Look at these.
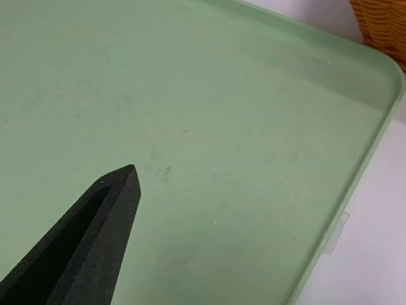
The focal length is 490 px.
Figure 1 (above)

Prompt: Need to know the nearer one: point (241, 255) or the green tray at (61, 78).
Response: Between point (241, 255) and the green tray at (61, 78), the lens is nearest to point (241, 255).

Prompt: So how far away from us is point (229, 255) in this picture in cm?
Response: The camera is separated from point (229, 255) by 26.8 cm.

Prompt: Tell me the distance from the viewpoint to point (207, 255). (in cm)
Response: Along the camera's viewing axis, point (207, 255) is 26.9 cm out.

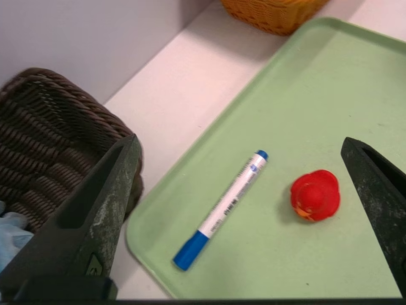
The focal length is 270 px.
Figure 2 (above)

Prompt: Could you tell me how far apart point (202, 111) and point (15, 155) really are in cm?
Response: Point (15, 155) lies at a distance from point (202, 111) of about 22.6 cm.

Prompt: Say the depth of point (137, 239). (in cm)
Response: Seen from the camera, point (137, 239) lies at a depth of 29.1 cm.

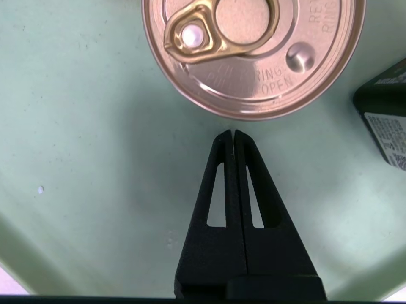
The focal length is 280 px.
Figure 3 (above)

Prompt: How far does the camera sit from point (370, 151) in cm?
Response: The depth of point (370, 151) is 11.9 cm.

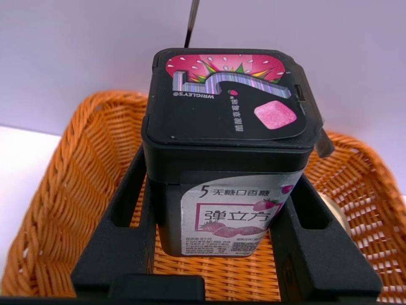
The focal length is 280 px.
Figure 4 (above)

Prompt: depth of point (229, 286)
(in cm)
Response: In camera coordinates, point (229, 286) has a depth of 24.6 cm.

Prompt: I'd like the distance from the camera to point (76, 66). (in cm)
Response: The estimated depth of point (76, 66) from the camera is 23.7 cm.

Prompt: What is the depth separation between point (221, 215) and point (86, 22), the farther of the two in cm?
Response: Relative to the camera, point (86, 22) is deeper than point (221, 215) by 11.9 cm.

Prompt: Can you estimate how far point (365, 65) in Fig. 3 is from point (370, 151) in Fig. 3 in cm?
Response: The segment joining point (370, 151) in Fig. 3 and point (365, 65) in Fig. 3 has a length of 3.7 cm.

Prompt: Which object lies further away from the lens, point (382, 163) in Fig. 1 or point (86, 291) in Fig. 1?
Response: For point (382, 163) in Fig. 1 versus point (86, 291) in Fig. 1, the deeper object is point (382, 163) in Fig. 1.

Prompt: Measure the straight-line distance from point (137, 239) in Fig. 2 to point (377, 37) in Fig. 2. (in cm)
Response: The distance of point (137, 239) in Fig. 2 from point (377, 37) in Fig. 2 is about 37.0 cm.

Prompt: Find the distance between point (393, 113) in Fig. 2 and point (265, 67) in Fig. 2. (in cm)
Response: The actual distance between point (393, 113) in Fig. 2 and point (265, 67) in Fig. 2 is close to 15.5 cm.

